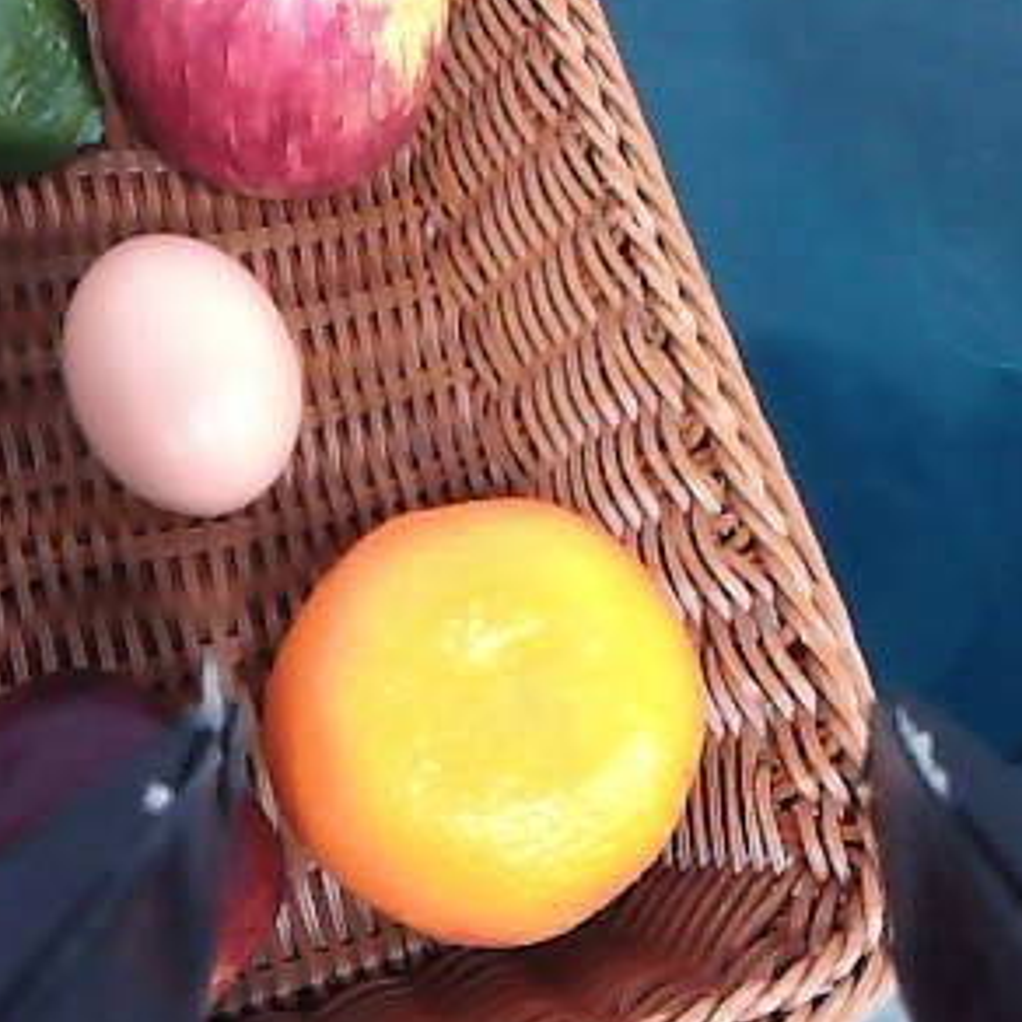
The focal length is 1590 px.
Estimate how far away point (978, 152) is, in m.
0.433
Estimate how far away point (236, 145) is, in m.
0.322
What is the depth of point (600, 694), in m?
0.268
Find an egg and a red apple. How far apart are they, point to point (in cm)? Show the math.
Egg: at (180, 358), depth ≈ 29.5 cm
Red apple: at (271, 15), depth ≈ 30.1 cm
Difference across the image ≈ 6.7 cm
Depth difference = 30.1 - 29.5 = 0.6 cm
Total distance = √(difference across the image² + depth difference²) = √(6.7² + 0.6²) = 6.7 cm
